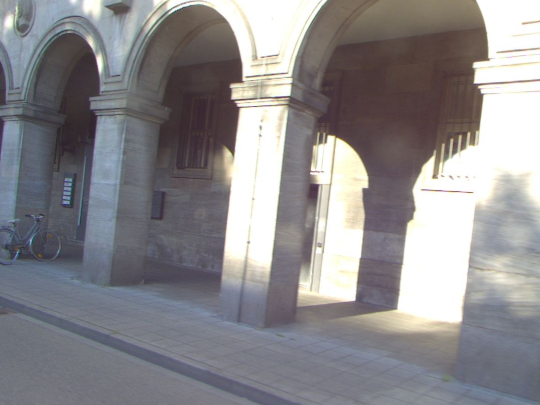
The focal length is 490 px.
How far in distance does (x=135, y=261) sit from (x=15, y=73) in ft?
18.3

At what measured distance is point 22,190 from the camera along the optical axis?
1163cm

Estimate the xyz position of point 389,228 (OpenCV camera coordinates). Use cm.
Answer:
(234, 48, 934)

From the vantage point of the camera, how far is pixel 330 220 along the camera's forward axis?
10.3 metres

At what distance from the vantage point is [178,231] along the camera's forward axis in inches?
529

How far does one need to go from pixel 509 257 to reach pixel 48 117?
413 inches

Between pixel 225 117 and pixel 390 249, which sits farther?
pixel 225 117

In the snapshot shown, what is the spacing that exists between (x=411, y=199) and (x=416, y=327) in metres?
2.57

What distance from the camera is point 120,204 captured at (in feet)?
30.1

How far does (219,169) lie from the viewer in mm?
12606

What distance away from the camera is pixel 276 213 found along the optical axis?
677 centimetres

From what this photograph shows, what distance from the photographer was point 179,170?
44.8ft

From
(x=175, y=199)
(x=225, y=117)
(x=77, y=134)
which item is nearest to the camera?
(x=225, y=117)

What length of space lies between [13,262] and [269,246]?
6.58 meters

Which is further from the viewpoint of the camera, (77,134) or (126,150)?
(77,134)

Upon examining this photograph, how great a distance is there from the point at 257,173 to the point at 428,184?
3635mm

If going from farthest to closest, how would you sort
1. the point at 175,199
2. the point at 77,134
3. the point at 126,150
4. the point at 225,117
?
the point at 77,134, the point at 175,199, the point at 225,117, the point at 126,150

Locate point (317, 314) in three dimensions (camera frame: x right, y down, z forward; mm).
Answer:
(791, 1800, 8019)

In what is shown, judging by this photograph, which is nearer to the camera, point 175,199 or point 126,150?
point 126,150

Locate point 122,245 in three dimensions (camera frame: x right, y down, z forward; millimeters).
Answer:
(-2599, 769, 9222)

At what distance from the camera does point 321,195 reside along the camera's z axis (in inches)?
409

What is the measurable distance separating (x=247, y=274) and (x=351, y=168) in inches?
160

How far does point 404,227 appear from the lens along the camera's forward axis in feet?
30.0
